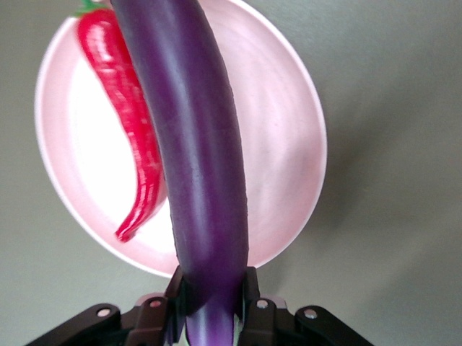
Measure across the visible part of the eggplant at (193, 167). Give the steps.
Actual span: about 3.0 cm
Edges: (165, 174), (242, 156)
Apparent span = sqrt((242 - 165)^2 + (174 - 156)^2) = 79 px
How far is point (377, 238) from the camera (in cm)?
20.0
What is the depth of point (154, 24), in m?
0.085
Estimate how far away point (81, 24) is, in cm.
15.0
